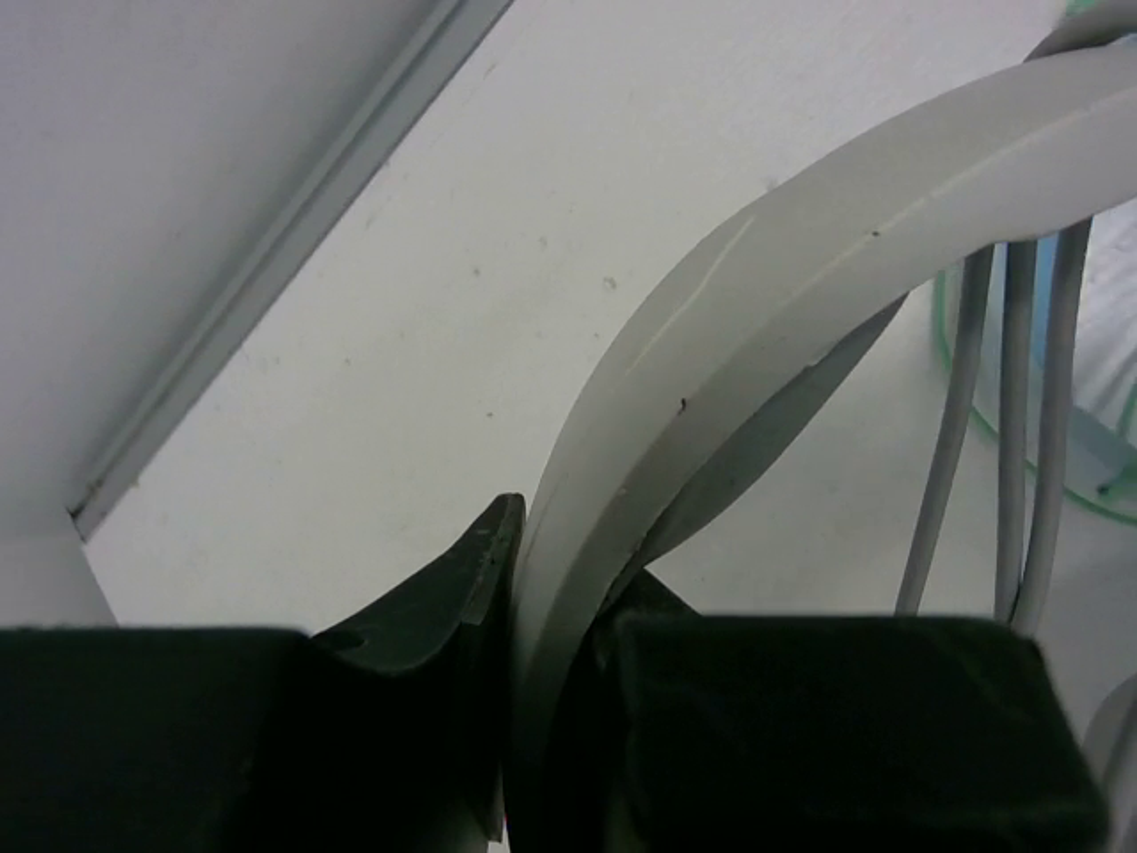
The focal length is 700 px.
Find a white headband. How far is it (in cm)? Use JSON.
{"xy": [747, 320], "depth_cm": 7.1}
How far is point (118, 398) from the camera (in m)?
0.548
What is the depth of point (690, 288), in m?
0.083
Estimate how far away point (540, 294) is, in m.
0.370
